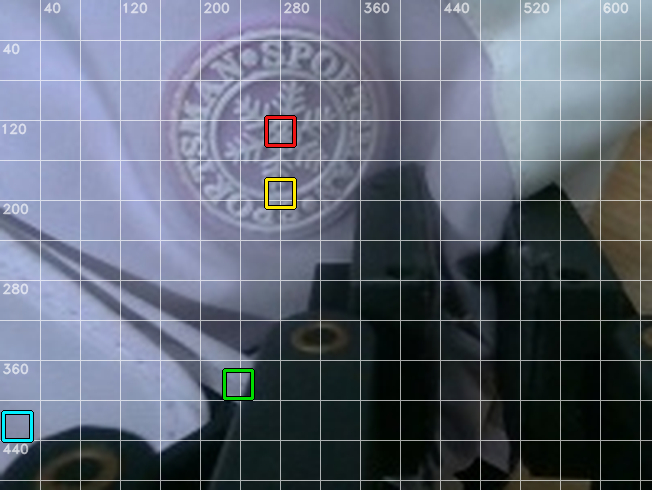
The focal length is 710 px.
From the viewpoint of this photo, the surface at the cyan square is 8 cm away.
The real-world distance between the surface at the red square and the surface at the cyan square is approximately 5 cm.
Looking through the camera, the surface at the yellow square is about 9 cm away.
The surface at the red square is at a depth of 9 cm.
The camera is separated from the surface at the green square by 8 cm.
